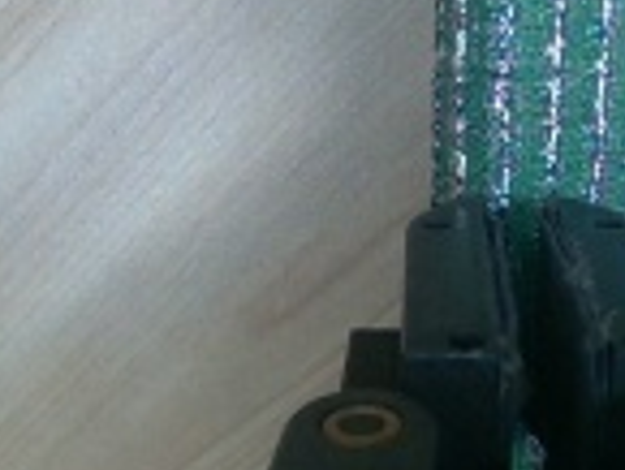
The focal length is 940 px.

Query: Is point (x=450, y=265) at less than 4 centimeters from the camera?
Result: No
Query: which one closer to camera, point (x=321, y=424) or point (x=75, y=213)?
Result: point (x=321, y=424)
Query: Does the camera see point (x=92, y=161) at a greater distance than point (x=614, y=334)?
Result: Yes
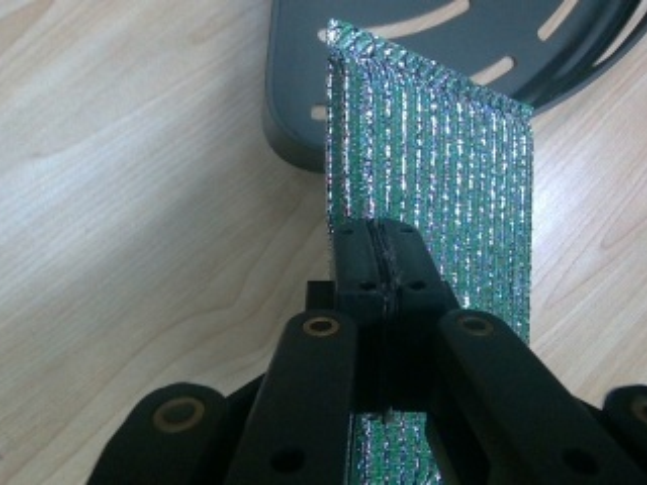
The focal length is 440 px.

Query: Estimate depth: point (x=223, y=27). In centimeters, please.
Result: 21.4
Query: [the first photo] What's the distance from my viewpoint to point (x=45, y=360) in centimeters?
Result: 17.5
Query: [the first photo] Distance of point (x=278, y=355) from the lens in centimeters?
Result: 16.7
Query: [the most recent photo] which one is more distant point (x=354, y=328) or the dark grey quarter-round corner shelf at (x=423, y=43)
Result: dark grey quarter-round corner shelf at (x=423, y=43)
